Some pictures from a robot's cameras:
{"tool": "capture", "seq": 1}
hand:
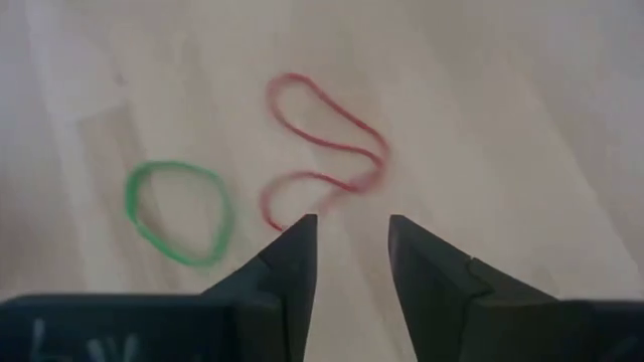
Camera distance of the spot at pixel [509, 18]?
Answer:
0.211 meters
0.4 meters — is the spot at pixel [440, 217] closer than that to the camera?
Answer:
yes
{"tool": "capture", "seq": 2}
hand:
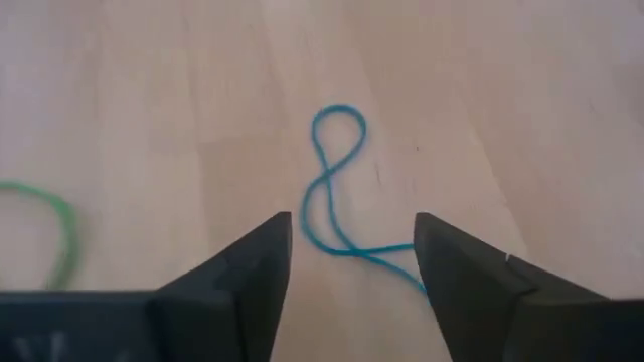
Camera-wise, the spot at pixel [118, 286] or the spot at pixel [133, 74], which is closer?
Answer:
the spot at pixel [118, 286]
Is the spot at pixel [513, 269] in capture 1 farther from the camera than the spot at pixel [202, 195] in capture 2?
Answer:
yes
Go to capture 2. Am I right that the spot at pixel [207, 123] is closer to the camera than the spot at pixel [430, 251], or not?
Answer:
no
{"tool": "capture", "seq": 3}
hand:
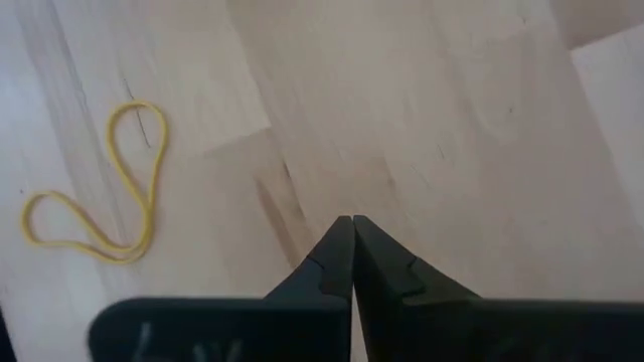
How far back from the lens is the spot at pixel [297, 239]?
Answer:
0.161 meters
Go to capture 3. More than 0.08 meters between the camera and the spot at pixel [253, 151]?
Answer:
yes
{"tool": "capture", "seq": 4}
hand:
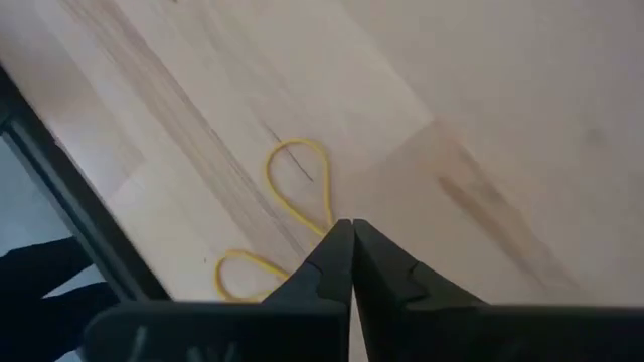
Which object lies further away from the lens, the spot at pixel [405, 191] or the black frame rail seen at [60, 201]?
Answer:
the black frame rail seen at [60, 201]
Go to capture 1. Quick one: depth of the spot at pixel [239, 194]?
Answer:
0.183 meters
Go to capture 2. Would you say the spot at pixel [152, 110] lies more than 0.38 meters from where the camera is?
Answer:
no
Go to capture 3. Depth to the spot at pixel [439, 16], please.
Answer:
0.153 meters
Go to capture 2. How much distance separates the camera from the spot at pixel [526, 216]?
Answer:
0.156 meters
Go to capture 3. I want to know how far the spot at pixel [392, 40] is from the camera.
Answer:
0.156 meters
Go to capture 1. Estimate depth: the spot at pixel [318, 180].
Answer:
0.185 meters
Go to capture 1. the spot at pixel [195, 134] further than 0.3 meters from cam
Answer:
no
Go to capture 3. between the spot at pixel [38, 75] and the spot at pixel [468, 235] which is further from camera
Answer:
the spot at pixel [38, 75]
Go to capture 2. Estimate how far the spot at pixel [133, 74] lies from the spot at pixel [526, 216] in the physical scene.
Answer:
0.212 meters
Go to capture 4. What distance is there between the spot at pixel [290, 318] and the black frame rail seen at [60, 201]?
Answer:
0.240 meters
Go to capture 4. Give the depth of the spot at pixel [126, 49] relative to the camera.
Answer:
0.189 meters
